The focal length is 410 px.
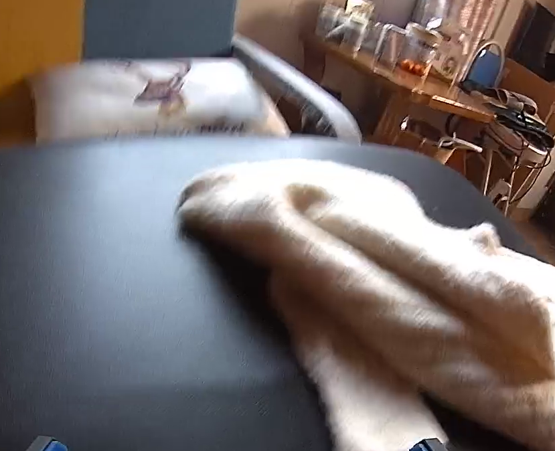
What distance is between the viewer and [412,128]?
119.4 cm

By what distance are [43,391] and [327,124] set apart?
62.6 centimetres

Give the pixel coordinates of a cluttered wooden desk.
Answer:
(438, 83)

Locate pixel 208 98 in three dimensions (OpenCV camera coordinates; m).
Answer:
(-0.126, -0.250, 0.765)

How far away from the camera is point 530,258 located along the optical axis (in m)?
0.470

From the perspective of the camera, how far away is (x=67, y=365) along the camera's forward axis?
7.85 inches

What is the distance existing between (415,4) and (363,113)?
54.4cm

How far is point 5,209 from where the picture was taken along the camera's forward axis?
28.6cm

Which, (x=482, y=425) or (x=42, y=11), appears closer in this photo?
(x=482, y=425)

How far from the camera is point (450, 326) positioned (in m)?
0.263

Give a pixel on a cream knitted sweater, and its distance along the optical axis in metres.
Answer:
(412,304), 0.271 metres

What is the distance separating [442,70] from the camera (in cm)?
133.8

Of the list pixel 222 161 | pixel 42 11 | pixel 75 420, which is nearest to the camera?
pixel 75 420

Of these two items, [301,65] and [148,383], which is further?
[301,65]

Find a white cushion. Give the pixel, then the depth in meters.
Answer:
[157,96], 0.718 meters

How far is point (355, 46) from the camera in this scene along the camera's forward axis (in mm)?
1198

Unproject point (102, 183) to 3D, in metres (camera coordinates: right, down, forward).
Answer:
(-0.152, -0.042, 0.342)

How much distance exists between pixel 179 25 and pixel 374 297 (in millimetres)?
842

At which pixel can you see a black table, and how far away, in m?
(50, 317), 0.220 m

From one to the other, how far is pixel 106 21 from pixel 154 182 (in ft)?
2.118

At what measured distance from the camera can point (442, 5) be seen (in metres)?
1.283
